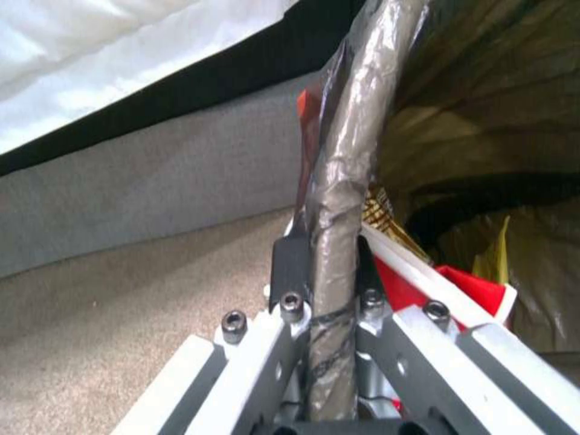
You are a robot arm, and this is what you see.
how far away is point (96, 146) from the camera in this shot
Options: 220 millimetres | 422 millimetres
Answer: 422 millimetres
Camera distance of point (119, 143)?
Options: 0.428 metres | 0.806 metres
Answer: 0.428 metres
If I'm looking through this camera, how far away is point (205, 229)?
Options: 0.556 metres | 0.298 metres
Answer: 0.556 metres
